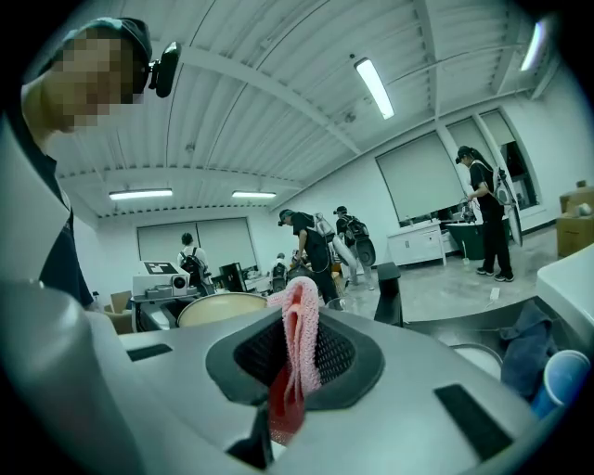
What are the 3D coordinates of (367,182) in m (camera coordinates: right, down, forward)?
(1.678, -1.322, 3.091)

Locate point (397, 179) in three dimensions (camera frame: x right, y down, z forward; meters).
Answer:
(2.250, -1.291, 2.654)

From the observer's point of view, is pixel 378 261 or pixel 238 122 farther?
pixel 378 261

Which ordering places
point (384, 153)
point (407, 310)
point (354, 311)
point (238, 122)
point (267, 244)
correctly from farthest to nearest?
point (267, 244), point (384, 153), point (238, 122), point (407, 310), point (354, 311)

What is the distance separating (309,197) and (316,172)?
79.3 centimetres

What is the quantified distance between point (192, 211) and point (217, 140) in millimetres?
2763

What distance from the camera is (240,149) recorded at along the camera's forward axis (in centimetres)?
214.7

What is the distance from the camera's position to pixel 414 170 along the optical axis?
93.56 inches

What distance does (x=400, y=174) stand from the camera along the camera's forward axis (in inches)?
102.21

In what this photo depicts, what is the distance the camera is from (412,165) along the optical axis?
2381mm

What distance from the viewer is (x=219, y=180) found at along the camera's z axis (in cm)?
251.0

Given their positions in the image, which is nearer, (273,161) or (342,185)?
(273,161)

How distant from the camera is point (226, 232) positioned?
14.298 ft

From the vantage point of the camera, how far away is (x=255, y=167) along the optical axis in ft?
9.186

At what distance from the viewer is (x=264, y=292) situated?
12.363 feet

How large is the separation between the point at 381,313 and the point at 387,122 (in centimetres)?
351.7

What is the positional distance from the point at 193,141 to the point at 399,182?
3.984m
